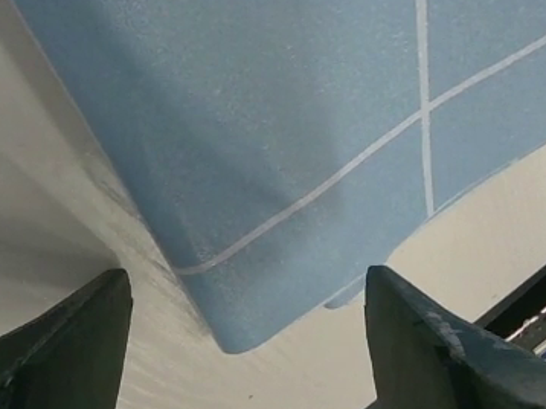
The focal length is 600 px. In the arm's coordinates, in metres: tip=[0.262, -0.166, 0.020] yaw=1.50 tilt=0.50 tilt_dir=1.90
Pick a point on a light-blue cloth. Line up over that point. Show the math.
Light-blue cloth: pixel (308, 32)
Where the gripper would land: (222, 247)
Error right in the picture ≈ 0.023 m
Error up in the picture ≈ 0.056 m
Picture right, in the arm's axes = (cos(yaw), sin(yaw)) = (cos(1.50), sin(1.50)) = (0.071, 0.997)
Picture up, in the arm's axes = (-sin(yaw), cos(yaw)) = (-0.997, 0.071)
Move = error right × picture right + error up × picture up = 0.023 × (0.071, 0.997) + 0.056 × (-0.997, 0.071) = (-0.054, 0.027) m
Target = tip + move = (0.262, -0.166) + (-0.054, 0.027) = (0.208, -0.139) m
Length of the move = √((-0.054)² + 0.027²) = 0.060 m
Already lined up (within 0.02 m)? 0.060 ≥ 0.02, so no
